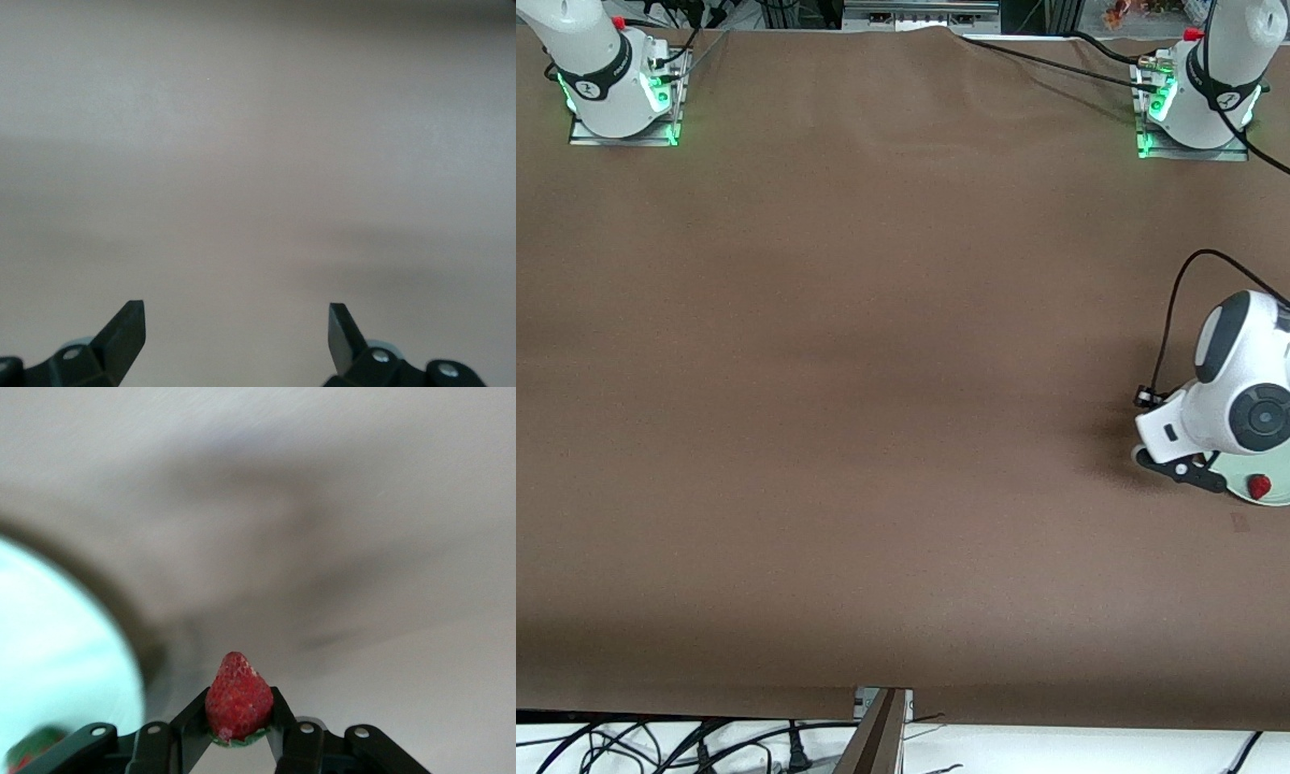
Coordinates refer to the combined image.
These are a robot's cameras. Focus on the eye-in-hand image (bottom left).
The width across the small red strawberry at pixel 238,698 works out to 1.1 inches.
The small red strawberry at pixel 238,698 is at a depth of 4.8 inches.
